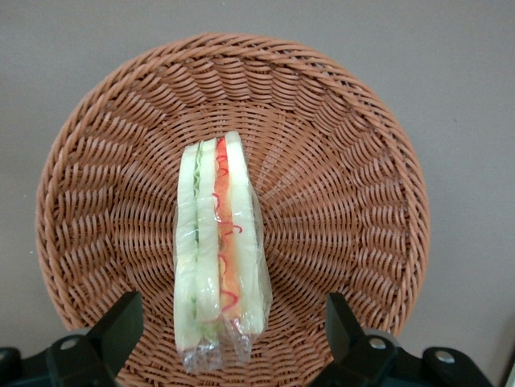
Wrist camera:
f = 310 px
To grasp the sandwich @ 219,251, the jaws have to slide left.
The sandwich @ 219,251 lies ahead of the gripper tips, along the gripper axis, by 19 mm.
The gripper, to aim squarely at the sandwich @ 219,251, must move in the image up.
